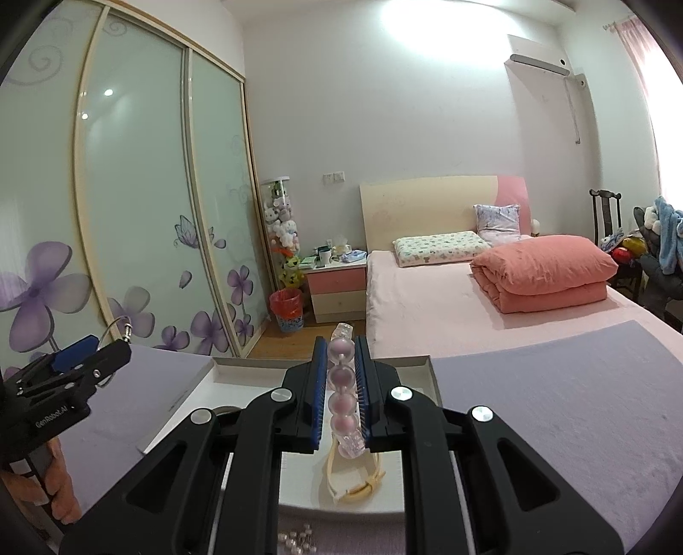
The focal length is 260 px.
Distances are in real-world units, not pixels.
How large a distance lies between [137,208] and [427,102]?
2.202 meters

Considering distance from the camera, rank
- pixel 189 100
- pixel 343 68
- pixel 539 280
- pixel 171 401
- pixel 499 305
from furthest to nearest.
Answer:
pixel 343 68 → pixel 189 100 → pixel 499 305 → pixel 539 280 → pixel 171 401

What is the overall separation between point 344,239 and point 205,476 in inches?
86.09

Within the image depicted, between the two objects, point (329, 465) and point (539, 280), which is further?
point (539, 280)

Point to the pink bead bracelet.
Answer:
[344,406]

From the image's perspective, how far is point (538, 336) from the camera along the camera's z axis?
77.1 cm

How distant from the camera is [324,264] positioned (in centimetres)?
201.0

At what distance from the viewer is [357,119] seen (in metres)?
1.904

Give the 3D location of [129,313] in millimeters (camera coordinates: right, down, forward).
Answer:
(-905, 155, 855)

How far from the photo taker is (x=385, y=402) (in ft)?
0.249

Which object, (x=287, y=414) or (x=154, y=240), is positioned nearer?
(x=287, y=414)

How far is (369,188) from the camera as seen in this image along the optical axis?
2.025 metres

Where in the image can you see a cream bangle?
(363, 487)

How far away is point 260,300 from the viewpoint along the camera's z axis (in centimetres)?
211.4

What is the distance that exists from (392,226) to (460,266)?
0.696 m

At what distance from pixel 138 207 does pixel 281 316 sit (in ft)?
4.317

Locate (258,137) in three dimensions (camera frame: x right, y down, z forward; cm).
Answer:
(-73.6, -124.5, 203.2)

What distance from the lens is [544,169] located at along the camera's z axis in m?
1.764

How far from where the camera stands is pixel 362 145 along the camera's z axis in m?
1.969
